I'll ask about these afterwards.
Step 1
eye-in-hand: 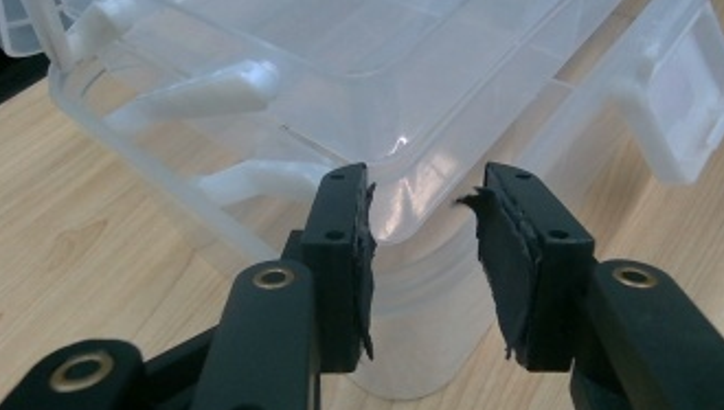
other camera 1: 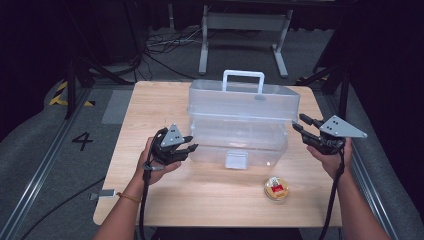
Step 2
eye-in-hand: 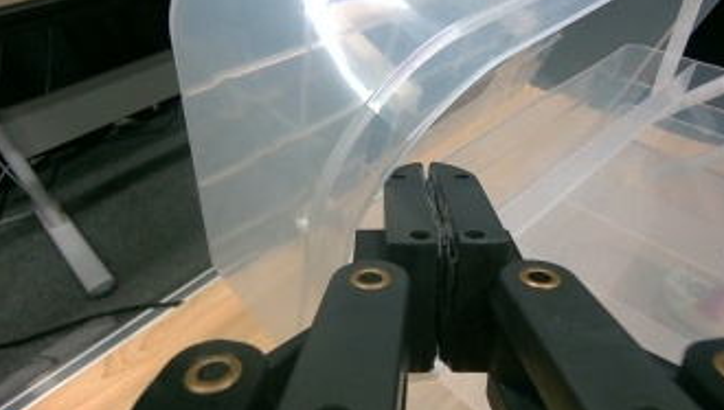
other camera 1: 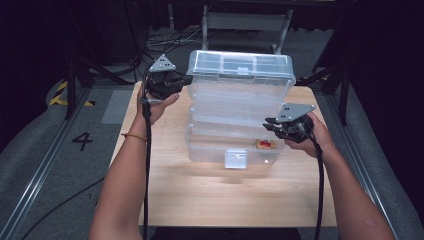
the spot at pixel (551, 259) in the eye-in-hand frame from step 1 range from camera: 2.9 inches.
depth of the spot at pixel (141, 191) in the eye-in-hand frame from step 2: 65.6 inches.
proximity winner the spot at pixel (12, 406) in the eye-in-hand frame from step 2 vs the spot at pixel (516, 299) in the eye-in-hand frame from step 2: The spot at pixel (516, 299) in the eye-in-hand frame from step 2.
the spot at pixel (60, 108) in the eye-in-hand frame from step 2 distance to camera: 55.9 inches.
